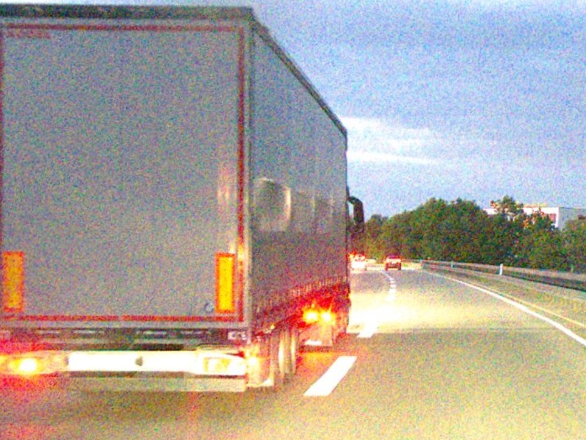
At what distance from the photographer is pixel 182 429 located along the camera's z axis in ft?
42.1

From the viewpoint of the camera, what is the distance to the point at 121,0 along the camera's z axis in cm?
1246

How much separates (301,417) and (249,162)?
2.52 m

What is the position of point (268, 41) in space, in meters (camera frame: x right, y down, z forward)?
(-0.24, -1.79, 14.63)

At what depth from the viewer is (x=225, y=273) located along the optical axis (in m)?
12.4

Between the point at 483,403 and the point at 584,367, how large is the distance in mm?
5595

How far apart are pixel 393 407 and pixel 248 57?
3.95 metres

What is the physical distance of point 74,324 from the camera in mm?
12372

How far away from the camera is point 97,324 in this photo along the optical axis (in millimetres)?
12356

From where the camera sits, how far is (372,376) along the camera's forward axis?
18529 mm

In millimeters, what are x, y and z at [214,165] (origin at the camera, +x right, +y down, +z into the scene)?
(-668, -452, 12162)

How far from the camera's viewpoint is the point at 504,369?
65.2 feet

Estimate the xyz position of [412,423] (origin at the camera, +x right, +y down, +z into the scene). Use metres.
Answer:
(1.16, 1.89, 13.21)

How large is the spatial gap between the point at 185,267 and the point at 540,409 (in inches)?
175

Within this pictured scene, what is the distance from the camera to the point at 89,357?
1524 centimetres

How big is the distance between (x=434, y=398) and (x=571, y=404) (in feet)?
5.45

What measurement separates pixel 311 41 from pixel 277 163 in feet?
10.6

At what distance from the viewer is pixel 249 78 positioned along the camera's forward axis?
531 inches
